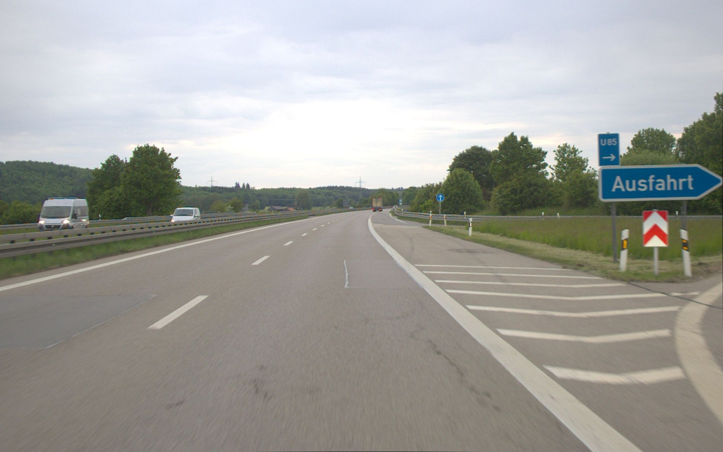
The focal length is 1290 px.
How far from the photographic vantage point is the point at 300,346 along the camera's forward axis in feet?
45.3

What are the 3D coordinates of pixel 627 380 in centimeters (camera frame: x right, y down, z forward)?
(234, 137, 1125)

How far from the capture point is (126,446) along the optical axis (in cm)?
818

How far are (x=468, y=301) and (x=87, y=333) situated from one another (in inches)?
273

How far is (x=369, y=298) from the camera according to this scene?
20842 millimetres

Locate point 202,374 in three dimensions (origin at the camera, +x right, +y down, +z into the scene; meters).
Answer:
(-1.40, 1.36, 11.53)

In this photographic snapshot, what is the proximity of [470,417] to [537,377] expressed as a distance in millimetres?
2247

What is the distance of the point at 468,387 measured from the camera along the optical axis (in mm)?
10853

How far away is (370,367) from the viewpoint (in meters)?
12.2

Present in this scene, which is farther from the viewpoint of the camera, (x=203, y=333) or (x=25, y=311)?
(x=25, y=311)

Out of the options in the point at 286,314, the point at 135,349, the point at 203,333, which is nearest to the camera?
the point at 135,349

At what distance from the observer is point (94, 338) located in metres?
14.5

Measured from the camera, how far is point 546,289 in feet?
76.3

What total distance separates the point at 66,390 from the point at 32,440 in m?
2.28

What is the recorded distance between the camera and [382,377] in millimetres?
11409

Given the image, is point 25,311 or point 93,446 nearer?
point 93,446

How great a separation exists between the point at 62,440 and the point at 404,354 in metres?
5.52

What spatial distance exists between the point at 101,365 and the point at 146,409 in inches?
101

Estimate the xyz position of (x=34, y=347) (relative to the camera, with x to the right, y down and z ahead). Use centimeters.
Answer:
(-343, 132, 1365)

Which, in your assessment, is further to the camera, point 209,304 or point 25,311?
point 209,304

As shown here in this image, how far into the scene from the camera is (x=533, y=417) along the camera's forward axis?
9.32m

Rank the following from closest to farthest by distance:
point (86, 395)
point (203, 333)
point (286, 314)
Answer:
point (86, 395) → point (203, 333) → point (286, 314)

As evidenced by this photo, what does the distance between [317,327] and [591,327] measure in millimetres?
3408
